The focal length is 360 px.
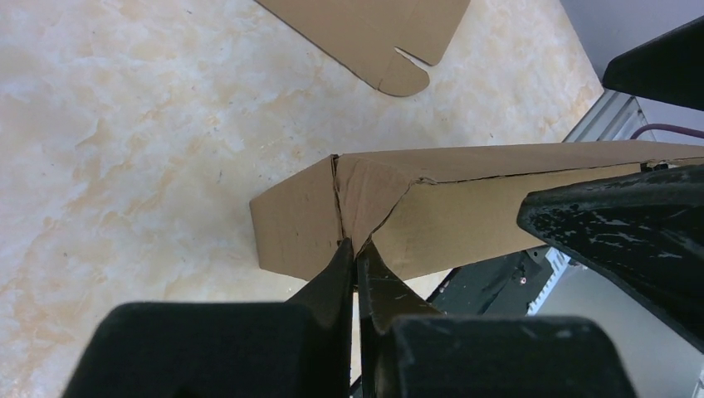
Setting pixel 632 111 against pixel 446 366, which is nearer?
pixel 446 366

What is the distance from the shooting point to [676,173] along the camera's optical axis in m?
0.075

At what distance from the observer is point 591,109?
1.890ft

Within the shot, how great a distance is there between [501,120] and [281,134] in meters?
0.300

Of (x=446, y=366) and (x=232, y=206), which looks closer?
(x=446, y=366)

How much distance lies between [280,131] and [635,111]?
65.0 cm

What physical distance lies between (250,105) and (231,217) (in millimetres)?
103

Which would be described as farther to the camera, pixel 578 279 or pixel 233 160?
pixel 578 279

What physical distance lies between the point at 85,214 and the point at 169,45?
5.96 inches

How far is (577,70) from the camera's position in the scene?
0.570 meters

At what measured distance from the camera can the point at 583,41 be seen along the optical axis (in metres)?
0.606

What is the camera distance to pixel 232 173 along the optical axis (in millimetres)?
312

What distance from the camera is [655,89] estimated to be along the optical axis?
0.456 feet

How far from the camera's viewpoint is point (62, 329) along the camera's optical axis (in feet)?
0.816

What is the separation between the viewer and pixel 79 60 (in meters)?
0.268

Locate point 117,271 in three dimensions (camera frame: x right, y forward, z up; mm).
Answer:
(-180, 267, -54)

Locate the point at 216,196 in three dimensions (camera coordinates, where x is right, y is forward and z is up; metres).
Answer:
(-0.120, 0.304, 0.003)

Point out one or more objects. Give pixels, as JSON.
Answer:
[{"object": "paper box", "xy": [465, 207]}]
